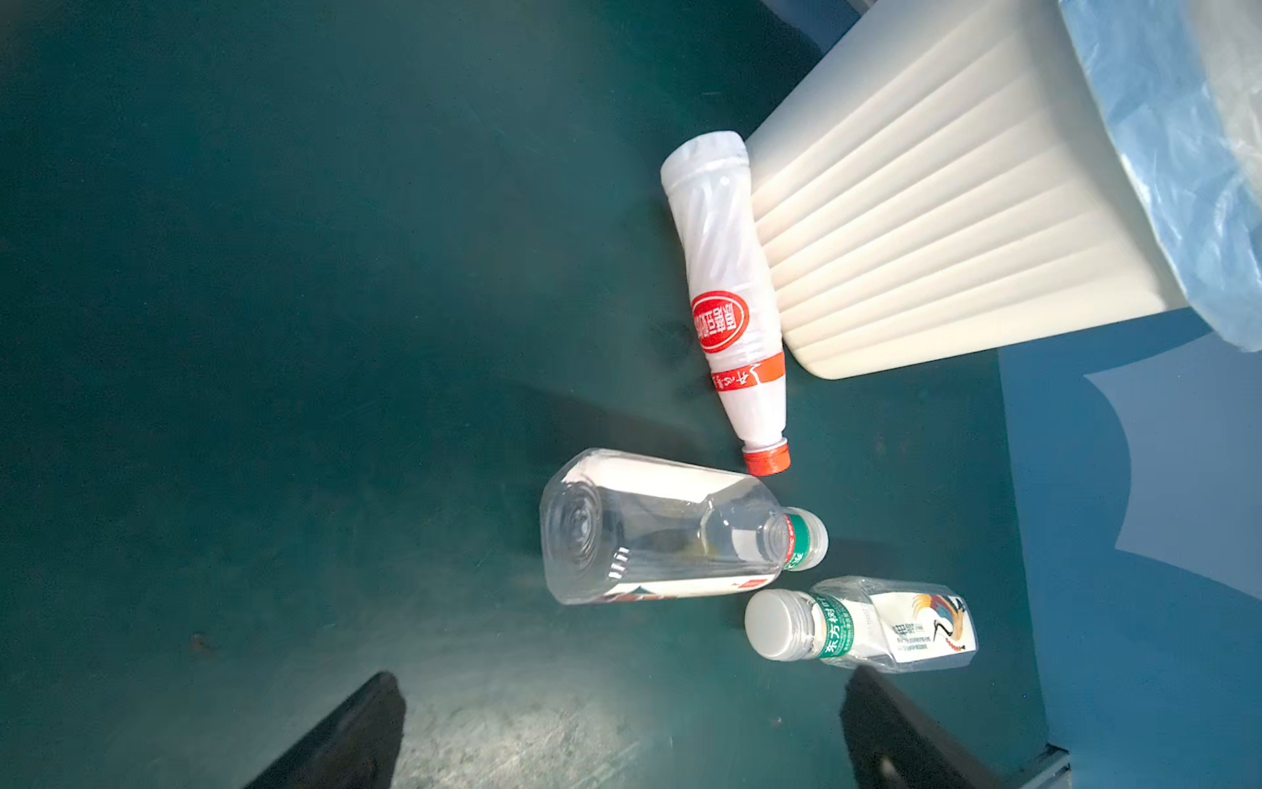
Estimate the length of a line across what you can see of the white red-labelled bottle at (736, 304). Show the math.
Physical size ~ 5.3 cm
Edges: (692, 313), (775, 297)
Size in pixels = sqrt((775 - 692)**2 + (313 - 297)**2) = 85 px
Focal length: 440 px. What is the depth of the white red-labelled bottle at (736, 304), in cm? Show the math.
Distance = focal length * physical size / size in pixels = 440 * 5.3 / 85 = 27.4 cm
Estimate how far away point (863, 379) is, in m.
0.431
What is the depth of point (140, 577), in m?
0.156
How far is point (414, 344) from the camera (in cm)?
21.5
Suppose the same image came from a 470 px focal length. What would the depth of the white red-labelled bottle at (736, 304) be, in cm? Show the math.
Distance = focal length * physical size / size in pixels = 470 * 5.3 / 85 = 29.3 cm
